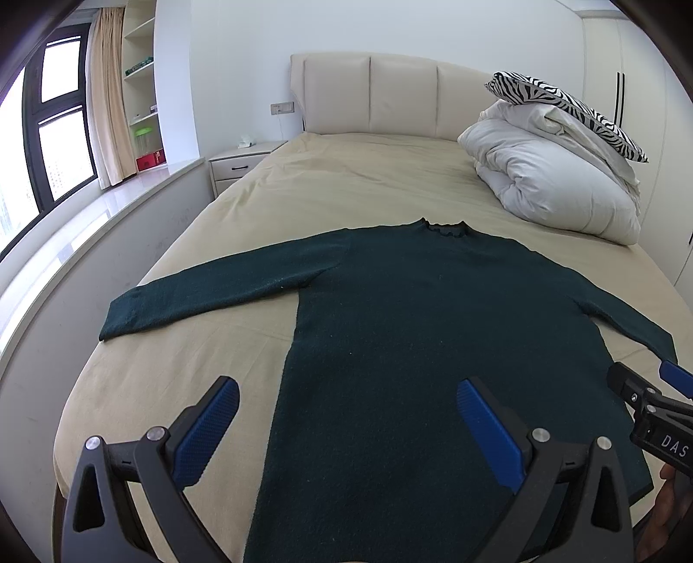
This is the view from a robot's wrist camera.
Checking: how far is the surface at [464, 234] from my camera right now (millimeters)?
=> 471
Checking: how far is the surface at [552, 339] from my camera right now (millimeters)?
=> 271
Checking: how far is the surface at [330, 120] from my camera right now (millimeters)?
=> 1471
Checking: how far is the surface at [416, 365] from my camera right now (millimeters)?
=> 260
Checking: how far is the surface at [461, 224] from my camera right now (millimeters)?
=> 492
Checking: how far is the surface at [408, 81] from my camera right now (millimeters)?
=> 1220
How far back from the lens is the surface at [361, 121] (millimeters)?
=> 1446
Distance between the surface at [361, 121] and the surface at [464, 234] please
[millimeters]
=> 1420
